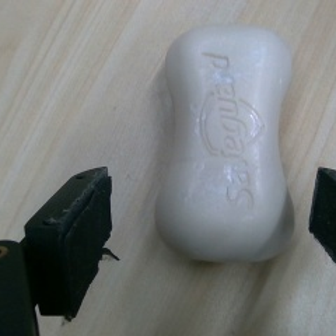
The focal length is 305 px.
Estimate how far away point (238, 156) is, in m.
0.105
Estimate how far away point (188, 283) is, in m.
0.130
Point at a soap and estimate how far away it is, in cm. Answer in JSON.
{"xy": [226, 136], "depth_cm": 10.7}
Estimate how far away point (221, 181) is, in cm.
10.4
